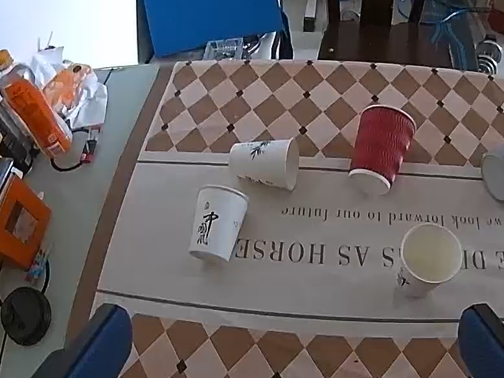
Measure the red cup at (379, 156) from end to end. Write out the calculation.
Actual span ≈ 13.1 cm
Edge pixels: (370, 195), (392, 107)
Span in pixels = sqrt((392 - 370)^2 + (195 - 107)^2) = 91 px
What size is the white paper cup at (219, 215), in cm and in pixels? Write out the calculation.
Actual span ≈ 9.7 cm
Edge pixels: (210, 261), (225, 187)
Span in pixels = sqrt((225 - 210)^2 + (261 - 187)^2) = 76 px
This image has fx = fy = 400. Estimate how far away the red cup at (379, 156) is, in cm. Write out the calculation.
Depth = focal length * actual span / span in pixels = 400 * 13.1 / 91 = 57.6 cm
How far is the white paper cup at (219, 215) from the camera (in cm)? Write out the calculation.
Depth = focal length * actual span / span in pixels = 400 * 9.7 / 76 = 51.1 cm
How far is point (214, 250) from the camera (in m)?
0.486
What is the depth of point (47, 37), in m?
0.709
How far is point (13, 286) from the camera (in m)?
0.513
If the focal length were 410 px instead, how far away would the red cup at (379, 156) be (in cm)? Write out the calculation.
Depth = focal length * actual span / span in pixels = 410 * 13.1 / 91 = 59.0 cm
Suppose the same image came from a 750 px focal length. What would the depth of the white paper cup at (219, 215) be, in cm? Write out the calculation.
Depth = focal length * actual span / span in pixels = 750 * 9.7 / 76 = 95.7 cm
